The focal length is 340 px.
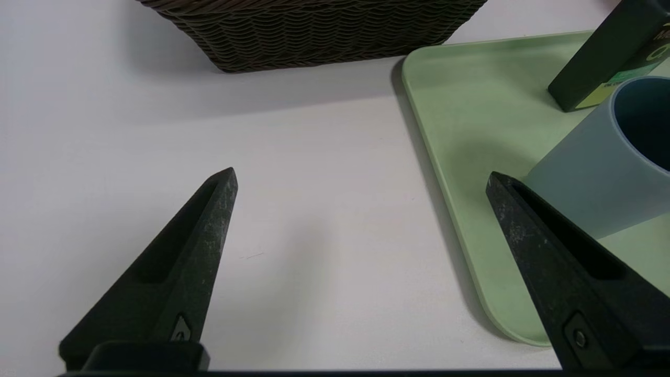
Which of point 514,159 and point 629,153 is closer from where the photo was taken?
point 629,153

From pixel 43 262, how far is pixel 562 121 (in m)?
0.434

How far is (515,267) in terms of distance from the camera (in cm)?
24.2

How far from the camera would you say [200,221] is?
0.093 m

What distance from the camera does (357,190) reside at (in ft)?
0.882

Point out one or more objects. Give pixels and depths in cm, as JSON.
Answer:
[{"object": "cup", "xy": [602, 172], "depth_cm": 18.4}]

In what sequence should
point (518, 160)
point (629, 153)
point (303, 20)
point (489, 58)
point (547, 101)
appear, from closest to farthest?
point (629, 153) < point (303, 20) < point (518, 160) < point (547, 101) < point (489, 58)

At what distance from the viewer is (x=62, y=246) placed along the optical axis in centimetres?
24.0

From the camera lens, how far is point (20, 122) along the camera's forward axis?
286 millimetres

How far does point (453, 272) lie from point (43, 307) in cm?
27.9

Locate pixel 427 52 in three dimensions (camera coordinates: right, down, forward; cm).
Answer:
(9.0, -13.4, 32.4)

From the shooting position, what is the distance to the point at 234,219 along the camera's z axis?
0.834 ft

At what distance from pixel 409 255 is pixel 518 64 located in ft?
0.771

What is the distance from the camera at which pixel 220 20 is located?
0.785 feet

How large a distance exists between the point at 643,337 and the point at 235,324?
0.209 m

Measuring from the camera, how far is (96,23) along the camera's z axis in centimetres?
34.4

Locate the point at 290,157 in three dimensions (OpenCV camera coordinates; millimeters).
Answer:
(-36, -28, 280)
